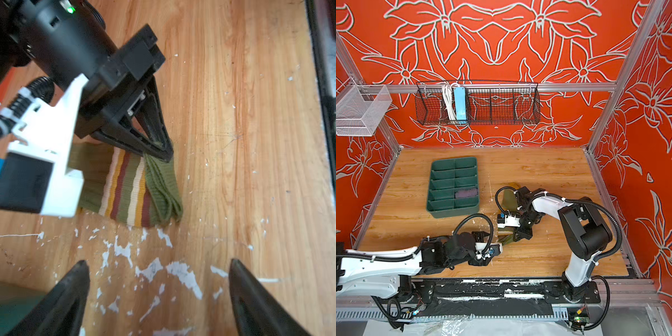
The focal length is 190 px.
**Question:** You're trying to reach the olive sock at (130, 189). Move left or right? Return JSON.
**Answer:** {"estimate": "left"}

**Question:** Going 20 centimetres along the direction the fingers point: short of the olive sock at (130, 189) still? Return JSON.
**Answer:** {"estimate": false}

